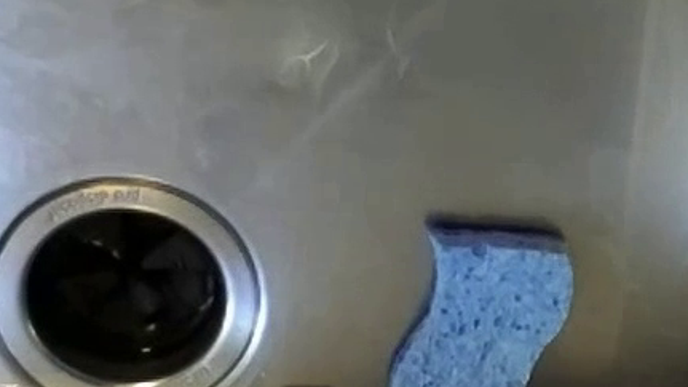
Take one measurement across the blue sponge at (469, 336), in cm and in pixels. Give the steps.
True size ≈ 6.2 cm
Endpoints: (412, 322), (542, 354)
Size in pixels = √((542 - 412)² + (354 - 322)²) = 134 px
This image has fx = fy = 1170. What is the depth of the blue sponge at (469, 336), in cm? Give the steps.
Distance from the camera = focal length × true size / size in pixels = 1170 × 6.2 / 134 = 54.1 cm
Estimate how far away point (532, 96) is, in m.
0.500
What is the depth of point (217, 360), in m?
0.541
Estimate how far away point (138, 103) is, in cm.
47.8
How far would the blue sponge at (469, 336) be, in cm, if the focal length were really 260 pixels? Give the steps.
Distance from the camera = focal length × true size / size in pixels = 260 × 6.2 / 134 = 12.0 cm
